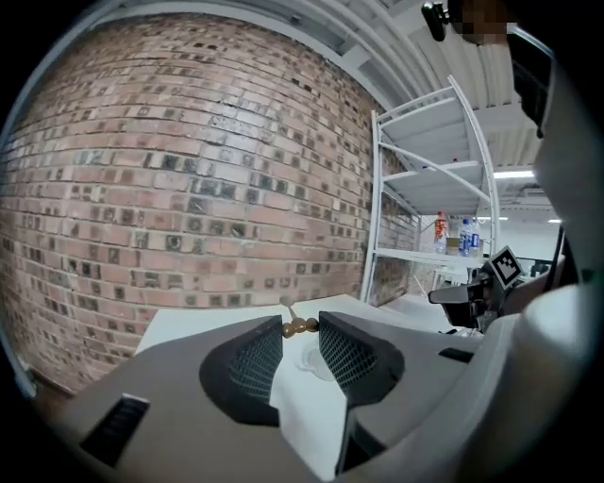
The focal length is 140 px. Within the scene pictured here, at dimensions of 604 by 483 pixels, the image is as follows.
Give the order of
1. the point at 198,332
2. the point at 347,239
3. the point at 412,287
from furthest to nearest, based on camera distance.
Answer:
the point at 412,287 > the point at 347,239 > the point at 198,332

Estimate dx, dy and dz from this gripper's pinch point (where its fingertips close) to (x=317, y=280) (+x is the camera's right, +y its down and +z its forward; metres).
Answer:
(0.060, 0.133, 0.520)

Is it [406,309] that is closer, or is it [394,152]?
[406,309]

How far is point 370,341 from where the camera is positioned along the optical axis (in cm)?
6.1

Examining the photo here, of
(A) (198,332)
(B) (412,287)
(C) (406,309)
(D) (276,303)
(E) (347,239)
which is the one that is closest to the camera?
(A) (198,332)

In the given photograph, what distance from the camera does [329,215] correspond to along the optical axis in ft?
2.11

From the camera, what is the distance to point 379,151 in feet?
2.49

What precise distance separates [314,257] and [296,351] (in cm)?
38.2

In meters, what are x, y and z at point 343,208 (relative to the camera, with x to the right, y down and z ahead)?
(0.208, -0.154, 0.691)

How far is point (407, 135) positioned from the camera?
75.1 cm

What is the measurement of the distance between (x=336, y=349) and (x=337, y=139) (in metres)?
0.85

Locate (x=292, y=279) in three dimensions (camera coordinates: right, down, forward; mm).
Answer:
(-42, 162, 561)

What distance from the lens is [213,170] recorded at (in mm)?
390

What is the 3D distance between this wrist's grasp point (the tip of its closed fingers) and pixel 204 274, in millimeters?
432

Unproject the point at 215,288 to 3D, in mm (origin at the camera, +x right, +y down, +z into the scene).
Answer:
(-285, 160, 413)

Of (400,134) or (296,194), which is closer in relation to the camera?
(296,194)

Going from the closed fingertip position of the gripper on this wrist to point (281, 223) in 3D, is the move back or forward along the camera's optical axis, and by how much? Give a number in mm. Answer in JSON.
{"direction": "forward", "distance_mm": 415}

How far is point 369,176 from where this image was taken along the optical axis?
0.80m

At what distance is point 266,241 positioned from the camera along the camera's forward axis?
0.50m

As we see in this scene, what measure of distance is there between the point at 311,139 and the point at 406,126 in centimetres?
73.4

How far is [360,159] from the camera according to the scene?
0.75 m

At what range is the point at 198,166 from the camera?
1.192ft

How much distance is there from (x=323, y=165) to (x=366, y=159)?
1.273ft

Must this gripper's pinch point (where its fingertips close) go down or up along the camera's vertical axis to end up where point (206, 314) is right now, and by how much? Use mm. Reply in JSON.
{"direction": "down", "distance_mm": 182}

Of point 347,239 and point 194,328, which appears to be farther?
point 347,239

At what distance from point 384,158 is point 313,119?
66.0cm

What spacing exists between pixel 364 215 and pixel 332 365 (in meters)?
0.81
